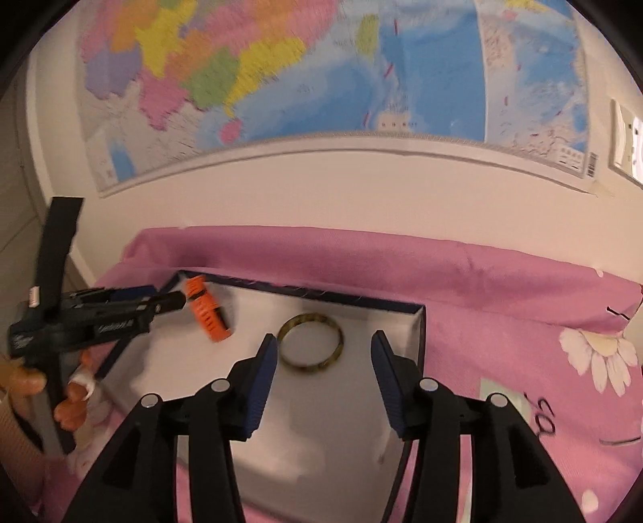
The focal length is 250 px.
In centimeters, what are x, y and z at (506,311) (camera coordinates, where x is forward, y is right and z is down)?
(23.4, 22.0, 4.0)

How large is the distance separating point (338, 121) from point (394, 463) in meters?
0.291

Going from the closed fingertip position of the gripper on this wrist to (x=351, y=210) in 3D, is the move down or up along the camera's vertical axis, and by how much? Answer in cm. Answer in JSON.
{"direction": "up", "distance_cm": 11.3}

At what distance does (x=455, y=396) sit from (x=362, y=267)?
218 millimetres

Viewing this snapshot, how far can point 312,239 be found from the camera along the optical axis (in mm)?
290

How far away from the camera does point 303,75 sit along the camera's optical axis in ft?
0.596

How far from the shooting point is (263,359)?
0.302 ft

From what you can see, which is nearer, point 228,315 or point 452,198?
point 452,198

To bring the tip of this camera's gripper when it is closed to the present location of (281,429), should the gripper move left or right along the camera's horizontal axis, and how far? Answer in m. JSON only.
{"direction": "left", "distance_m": 0.032}

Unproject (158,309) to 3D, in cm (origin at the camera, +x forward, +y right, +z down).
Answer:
(17.5, -13.9, 2.6)

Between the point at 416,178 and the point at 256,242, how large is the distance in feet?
0.691

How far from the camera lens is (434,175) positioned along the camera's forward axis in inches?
8.37

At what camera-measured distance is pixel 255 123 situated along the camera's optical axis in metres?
0.231

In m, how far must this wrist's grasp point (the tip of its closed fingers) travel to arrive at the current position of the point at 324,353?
0.084

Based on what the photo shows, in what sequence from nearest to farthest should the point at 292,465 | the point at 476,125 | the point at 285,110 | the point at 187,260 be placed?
the point at 292,465 → the point at 476,125 → the point at 285,110 → the point at 187,260

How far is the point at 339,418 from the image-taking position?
16.4 centimetres

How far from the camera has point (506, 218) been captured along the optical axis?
20.7 cm

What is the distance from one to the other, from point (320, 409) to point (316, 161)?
238mm

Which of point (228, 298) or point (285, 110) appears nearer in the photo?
point (285, 110)

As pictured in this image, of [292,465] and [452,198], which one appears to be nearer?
[292,465]

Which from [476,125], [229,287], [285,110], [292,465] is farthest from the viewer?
[229,287]

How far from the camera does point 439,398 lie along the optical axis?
0.067 metres

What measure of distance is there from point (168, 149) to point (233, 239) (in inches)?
7.27

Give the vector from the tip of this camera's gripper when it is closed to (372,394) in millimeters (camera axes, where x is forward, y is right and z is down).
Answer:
(46, 38, 54)

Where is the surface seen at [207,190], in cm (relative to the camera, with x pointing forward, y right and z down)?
(31.6, -16.9, -12.8)

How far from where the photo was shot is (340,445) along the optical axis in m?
0.147

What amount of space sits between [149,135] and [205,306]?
0.311m
